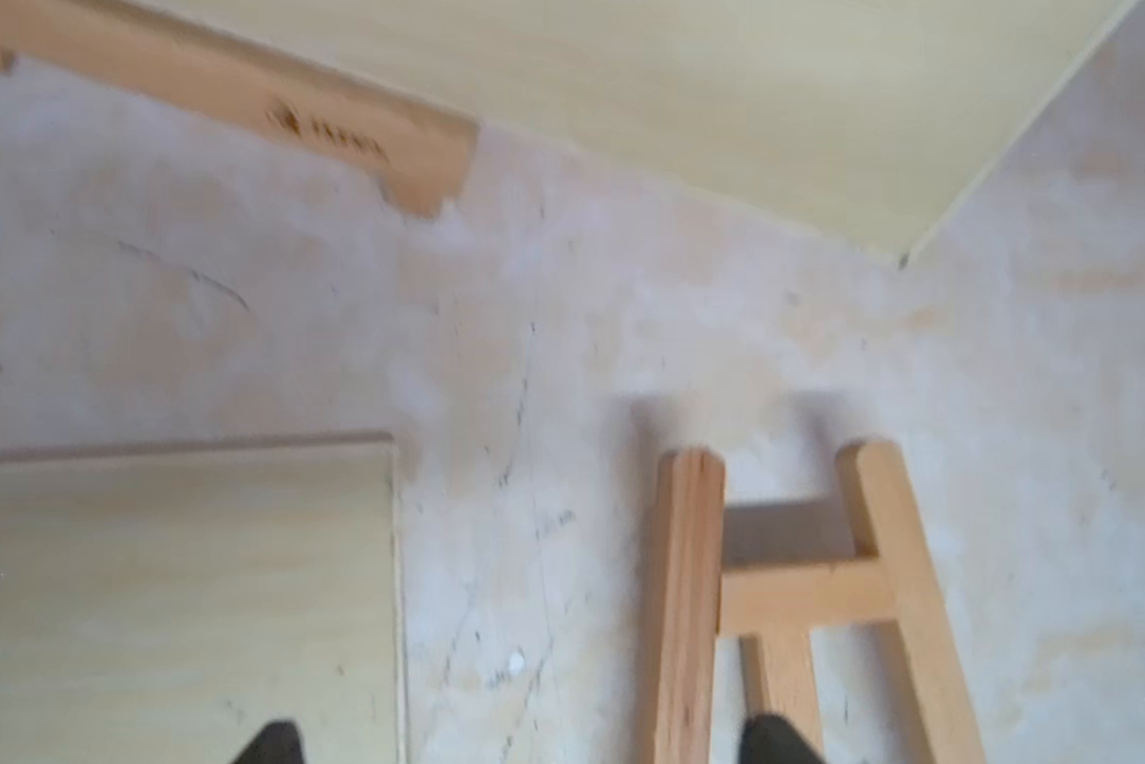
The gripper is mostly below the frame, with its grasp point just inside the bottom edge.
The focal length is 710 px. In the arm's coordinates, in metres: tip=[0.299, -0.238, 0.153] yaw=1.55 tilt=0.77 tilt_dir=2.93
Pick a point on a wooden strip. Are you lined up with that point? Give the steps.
Wooden strip: at (681, 598)
Going straight down, the gripper lands at: (438, 653)
Gap right in the image ~ 0.073 m
Gap up in the image ~ 0.017 m
Image right, in the arm's axes = (cos(yaw), sin(yaw)) = (cos(1.55), sin(1.55)) = (0.021, 1.000)
Image up, in the arm's axes = (-sin(yaw), cos(yaw)) = (-1.000, 0.021)
Move = gap right * image right + gap up * image up = 0.073 * (0.021, 1.000) + 0.017 * (-1.000, 0.021) = (-0.015, 0.073) m
Goal = tip + move = (0.299, -0.238) + (-0.015, 0.073) = (0.284, -0.165) m
Distance to move = sqrt((-0.015)**2 + 0.073**2) = 0.075 m
Lined up (within 0.02 m)? 0.075 >= 0.02, so no
